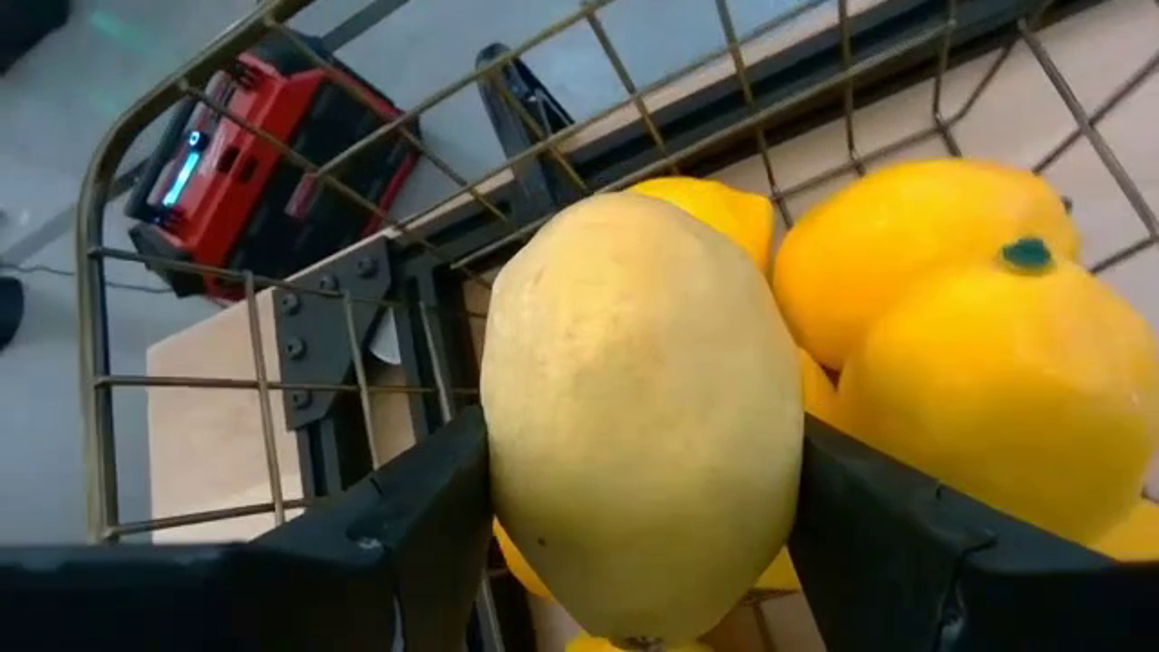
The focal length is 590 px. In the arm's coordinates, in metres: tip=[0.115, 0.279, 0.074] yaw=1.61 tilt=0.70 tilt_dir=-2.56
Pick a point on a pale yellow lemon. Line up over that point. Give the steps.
Pale yellow lemon: at (643, 408)
Spot straight below the gripper: (638, 433)
Offset right in the image ≈ 0.011 m
Offset up in the image ≈ 0.001 m
Image right, in the arm's axes = (cos(yaw), sin(yaw)) = (cos(1.61), sin(1.61)) = (-0.039, 0.999)
Image up, in the arm's axes = (-sin(yaw), cos(yaw)) = (-0.999, -0.039)
Move = offset right × image right + offset up × image up = 0.011 × (-0.039, 0.999) + 0.001 × (-0.999, -0.039) = (-0.001, 0.011) m
Target = tip + move = (0.115, 0.279) + (-0.001, 0.011) = (0.114, 0.290) m
Length of the move = √((-0.001)² + 0.011²) = 0.011 m
Lined up before moving (within 0.02 m)? 0.011 < 0.02, so yes
